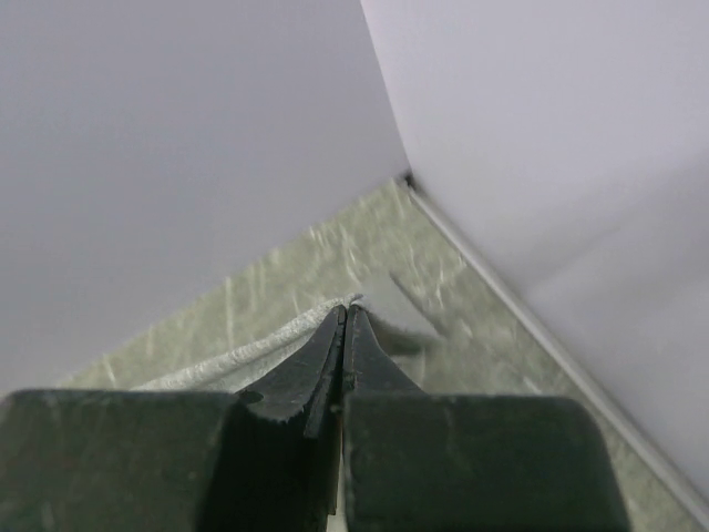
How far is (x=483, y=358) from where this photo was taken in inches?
21.14

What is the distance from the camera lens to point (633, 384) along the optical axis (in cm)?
44.9

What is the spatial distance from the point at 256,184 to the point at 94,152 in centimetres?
20.8

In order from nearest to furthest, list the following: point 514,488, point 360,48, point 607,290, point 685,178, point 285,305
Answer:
point 514,488 → point 685,178 → point 607,290 → point 360,48 → point 285,305

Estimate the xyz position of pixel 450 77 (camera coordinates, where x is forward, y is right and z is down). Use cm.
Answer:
(43.6, 8.7, -18.7)

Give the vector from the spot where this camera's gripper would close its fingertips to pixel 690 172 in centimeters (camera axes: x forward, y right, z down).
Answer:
(9.4, 19.0, -7.0)

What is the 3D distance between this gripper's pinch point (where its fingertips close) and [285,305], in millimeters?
536

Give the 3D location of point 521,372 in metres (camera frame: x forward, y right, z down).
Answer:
(0.515, 0.187, 0.130)

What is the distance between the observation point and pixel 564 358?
523 millimetres

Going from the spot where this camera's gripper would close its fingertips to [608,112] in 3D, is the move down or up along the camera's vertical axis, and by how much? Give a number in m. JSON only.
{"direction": "up", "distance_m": 0.114}

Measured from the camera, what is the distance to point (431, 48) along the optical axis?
0.436m

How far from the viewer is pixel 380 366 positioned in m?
0.094

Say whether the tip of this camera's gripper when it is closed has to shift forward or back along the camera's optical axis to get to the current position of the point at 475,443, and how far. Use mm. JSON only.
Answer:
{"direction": "back", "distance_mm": 118}

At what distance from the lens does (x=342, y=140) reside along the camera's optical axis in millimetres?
658

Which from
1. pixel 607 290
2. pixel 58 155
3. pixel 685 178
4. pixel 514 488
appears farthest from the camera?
pixel 58 155

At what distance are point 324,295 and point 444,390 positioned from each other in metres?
0.231

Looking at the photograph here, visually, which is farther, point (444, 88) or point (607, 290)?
point (444, 88)

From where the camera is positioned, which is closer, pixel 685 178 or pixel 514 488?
pixel 514 488

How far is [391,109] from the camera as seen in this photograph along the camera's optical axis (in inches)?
25.89

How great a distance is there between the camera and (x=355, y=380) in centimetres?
8.5

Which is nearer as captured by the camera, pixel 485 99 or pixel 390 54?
pixel 485 99

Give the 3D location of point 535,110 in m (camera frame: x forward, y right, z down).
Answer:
(0.339, 0.135, -0.120)

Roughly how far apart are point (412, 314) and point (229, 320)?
0.292 m

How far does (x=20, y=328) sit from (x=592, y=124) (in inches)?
29.88

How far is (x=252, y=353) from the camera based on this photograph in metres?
0.636

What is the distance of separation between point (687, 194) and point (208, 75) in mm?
487

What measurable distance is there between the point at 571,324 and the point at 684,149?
30.5cm
